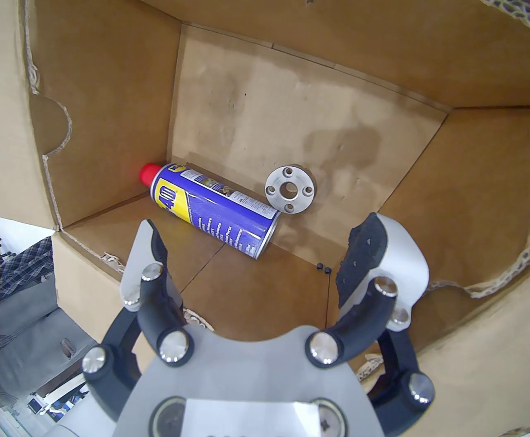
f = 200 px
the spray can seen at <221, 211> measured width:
6.0cm.
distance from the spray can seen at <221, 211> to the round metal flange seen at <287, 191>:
8.3cm.
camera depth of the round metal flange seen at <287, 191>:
24.2cm.
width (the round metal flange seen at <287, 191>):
5.8cm.
